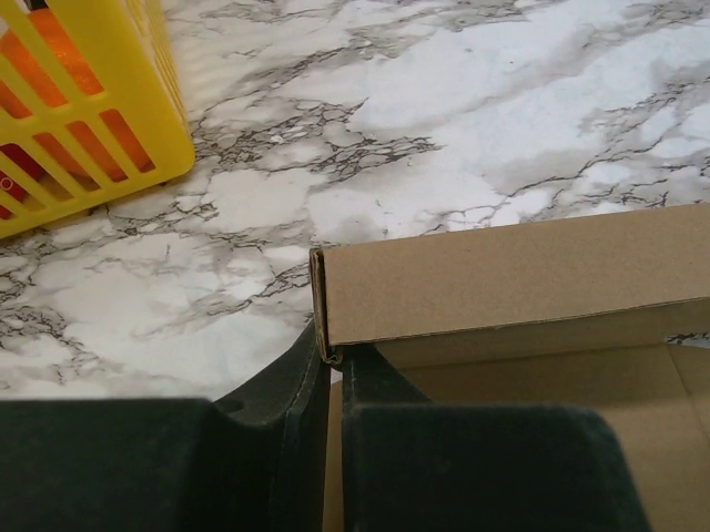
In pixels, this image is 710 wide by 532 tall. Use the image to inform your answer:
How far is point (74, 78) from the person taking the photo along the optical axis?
0.551 feet

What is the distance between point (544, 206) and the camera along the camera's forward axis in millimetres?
205

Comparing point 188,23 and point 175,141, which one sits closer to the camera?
point 175,141

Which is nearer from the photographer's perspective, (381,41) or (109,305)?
(109,305)

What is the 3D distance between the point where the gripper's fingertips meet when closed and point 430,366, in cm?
4.9

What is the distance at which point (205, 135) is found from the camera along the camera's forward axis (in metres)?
0.26

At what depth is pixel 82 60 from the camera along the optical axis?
166 mm

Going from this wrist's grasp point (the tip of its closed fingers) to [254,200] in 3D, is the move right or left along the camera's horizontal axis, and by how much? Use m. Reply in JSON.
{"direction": "left", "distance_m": 0.048}

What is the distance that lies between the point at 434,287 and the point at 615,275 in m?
0.04

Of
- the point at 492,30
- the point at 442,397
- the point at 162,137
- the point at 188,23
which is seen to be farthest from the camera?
the point at 188,23

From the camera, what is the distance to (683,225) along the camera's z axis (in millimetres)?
103

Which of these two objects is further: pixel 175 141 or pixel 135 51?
pixel 175 141

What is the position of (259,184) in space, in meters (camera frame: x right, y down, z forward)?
(-0.053, -0.047, 0.233)

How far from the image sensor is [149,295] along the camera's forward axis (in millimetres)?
208

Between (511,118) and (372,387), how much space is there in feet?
0.66

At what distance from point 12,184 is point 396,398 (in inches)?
8.53

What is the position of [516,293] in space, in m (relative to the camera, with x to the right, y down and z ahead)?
(0.035, 0.005, 0.097)

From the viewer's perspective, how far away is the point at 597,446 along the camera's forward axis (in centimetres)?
3.2

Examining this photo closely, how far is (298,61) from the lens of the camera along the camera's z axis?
0.28 metres

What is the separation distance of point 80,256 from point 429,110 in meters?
0.20

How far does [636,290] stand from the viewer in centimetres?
9.7

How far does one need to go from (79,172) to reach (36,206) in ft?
0.11

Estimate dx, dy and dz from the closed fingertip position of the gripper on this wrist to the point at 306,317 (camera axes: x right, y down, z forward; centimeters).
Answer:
(-1.6, 0.2, 4.3)

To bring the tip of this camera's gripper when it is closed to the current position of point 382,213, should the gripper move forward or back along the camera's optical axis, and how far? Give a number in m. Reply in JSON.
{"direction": "forward", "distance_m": 0.065}

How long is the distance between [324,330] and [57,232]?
210mm

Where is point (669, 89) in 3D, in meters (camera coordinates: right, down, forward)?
(0.168, -0.098, 0.231)

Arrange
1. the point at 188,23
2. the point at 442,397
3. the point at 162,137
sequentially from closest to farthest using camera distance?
the point at 442,397
the point at 162,137
the point at 188,23
